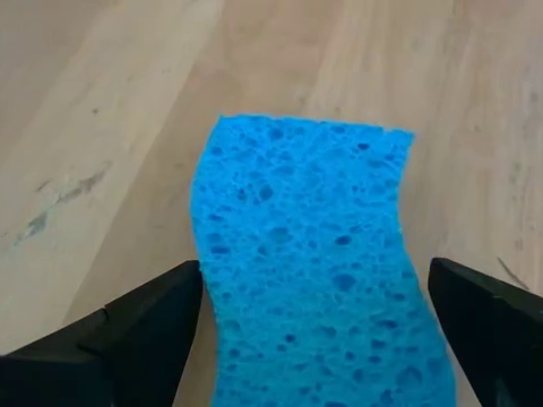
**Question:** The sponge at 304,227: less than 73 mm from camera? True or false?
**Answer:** False.

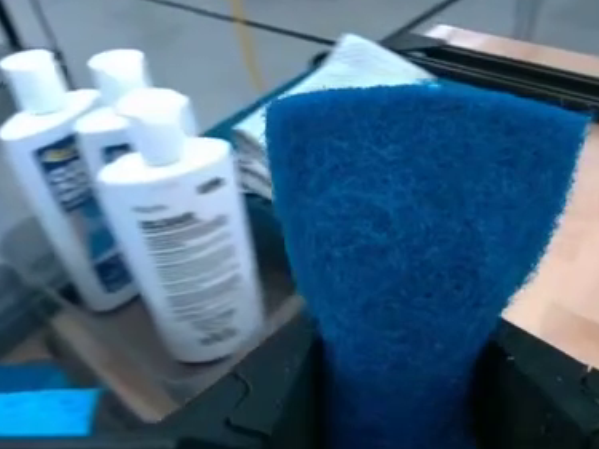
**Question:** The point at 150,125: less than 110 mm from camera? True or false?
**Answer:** False.

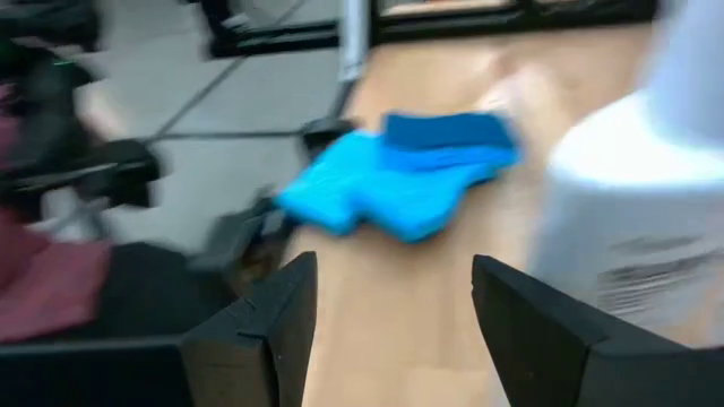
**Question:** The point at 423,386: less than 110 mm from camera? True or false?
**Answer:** False.

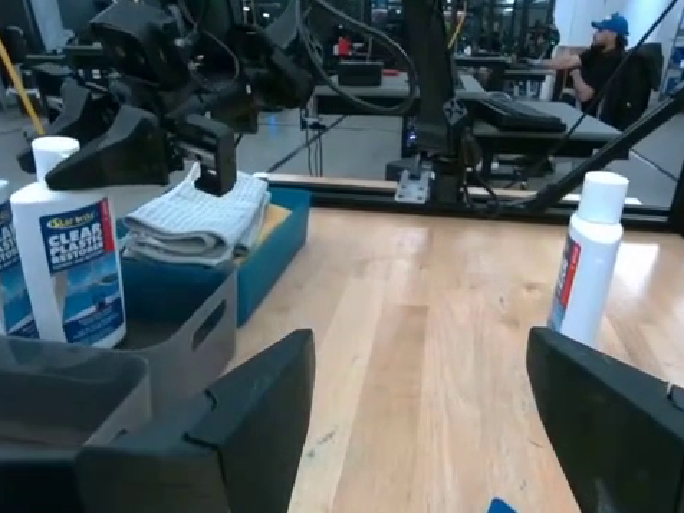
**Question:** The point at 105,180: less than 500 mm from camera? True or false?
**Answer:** True.

